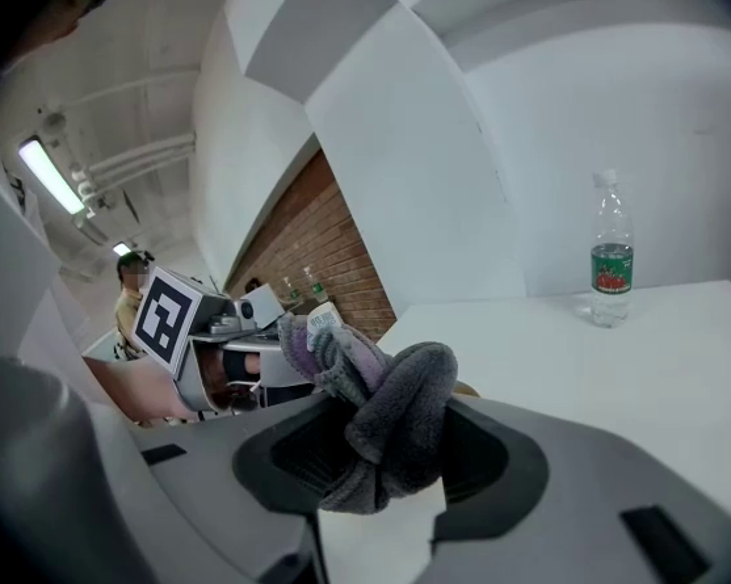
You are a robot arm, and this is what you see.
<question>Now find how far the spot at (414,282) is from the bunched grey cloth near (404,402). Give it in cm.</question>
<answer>47.9 centimetres</answer>
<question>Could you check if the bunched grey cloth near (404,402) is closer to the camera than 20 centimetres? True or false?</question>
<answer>True</answer>
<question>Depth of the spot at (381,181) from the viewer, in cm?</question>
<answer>45.7 centimetres</answer>
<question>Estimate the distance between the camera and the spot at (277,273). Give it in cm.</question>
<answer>166.3 centimetres</answer>
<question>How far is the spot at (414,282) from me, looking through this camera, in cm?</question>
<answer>54.0 centimetres</answer>
